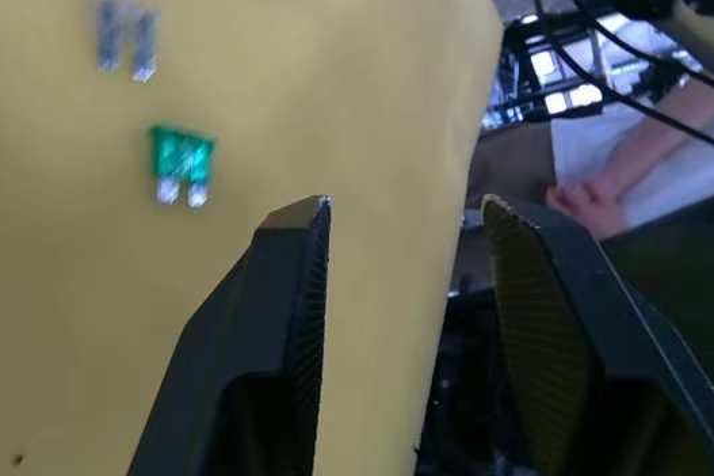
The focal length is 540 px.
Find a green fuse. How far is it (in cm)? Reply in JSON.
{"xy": [182, 160], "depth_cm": 14.3}
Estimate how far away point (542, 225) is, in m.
0.078
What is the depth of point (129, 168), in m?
0.132
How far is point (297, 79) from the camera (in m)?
0.209
